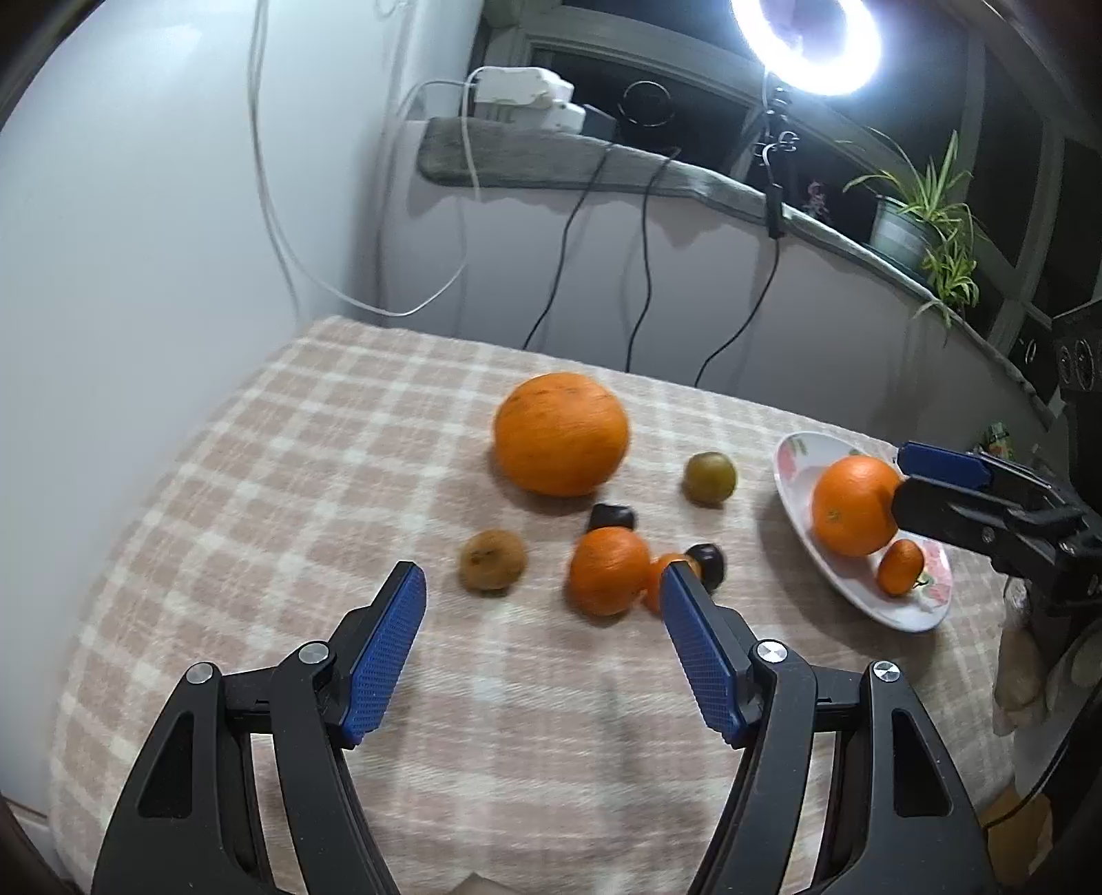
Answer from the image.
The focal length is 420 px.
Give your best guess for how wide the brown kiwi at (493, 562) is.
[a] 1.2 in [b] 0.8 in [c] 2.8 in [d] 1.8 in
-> a
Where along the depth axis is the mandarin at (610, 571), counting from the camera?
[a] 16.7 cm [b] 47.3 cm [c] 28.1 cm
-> a
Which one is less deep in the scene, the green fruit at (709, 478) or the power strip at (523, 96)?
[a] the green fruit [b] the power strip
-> a
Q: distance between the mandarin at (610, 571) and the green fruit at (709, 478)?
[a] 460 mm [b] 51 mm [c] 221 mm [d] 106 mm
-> d
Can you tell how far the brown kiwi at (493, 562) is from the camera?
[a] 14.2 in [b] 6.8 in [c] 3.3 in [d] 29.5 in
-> b
